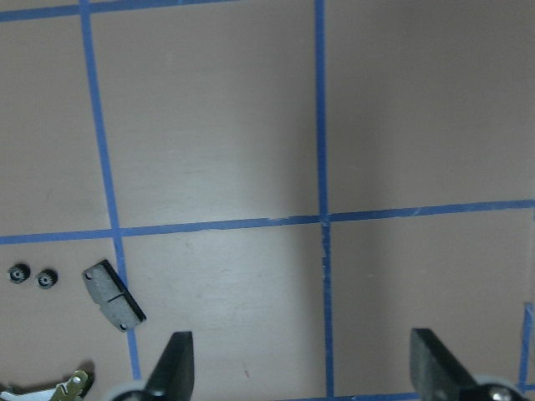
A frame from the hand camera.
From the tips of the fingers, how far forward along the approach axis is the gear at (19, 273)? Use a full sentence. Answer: Along the tool axis, the gear at (19, 273) sits beyond the tool tip by 286 millimeters.
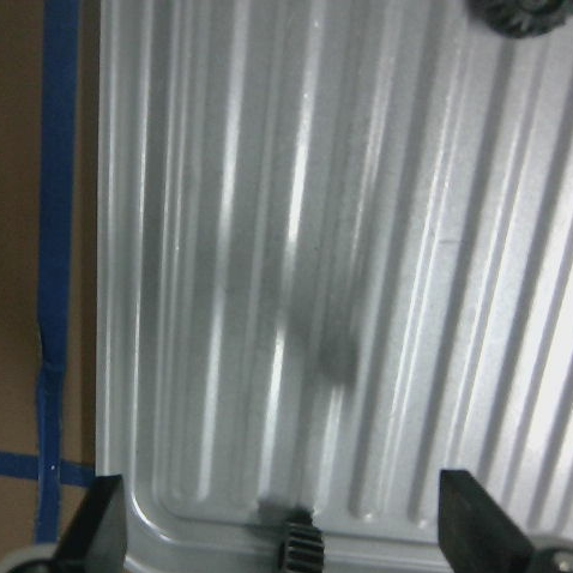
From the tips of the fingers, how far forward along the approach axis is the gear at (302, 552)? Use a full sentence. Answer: Along the tool axis, the gear at (302, 552) sits beyond the tool tip by 26 millimeters.
